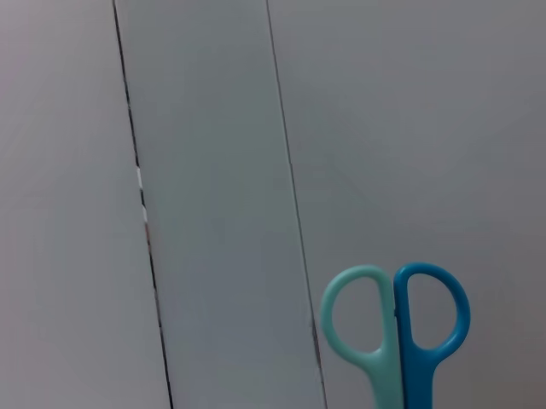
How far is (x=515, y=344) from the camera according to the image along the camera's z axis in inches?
14.22

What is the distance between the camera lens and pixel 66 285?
77.5cm

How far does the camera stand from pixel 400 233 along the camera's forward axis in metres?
0.427

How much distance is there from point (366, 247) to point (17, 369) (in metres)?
0.557

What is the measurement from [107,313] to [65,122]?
0.300 m

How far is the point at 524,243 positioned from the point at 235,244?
35.6 centimetres

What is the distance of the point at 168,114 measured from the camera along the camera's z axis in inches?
28.72

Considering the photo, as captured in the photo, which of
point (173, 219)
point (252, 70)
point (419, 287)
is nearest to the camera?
point (419, 287)

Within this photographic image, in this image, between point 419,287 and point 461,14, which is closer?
point 461,14

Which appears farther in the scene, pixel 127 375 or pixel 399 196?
pixel 127 375

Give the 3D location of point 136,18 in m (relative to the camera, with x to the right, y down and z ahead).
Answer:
(-0.212, -0.279, 0.775)

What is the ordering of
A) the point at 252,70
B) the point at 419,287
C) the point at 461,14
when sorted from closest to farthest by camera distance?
1. the point at 461,14
2. the point at 419,287
3. the point at 252,70

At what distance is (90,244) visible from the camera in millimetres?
796

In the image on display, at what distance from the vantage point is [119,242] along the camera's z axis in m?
0.823

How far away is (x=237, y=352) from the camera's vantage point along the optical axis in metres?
0.659

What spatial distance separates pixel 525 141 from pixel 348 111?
0.159 meters

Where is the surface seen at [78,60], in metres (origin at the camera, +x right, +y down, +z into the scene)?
(-0.307, -0.222, 0.798)

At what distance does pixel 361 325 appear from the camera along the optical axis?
0.477 m

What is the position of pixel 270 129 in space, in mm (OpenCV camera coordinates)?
(-8, -81, 548)

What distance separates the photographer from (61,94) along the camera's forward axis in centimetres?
78.1

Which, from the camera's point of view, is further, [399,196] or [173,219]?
[173,219]

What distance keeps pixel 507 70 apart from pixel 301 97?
204 mm

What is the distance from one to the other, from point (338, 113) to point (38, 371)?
22.98 inches
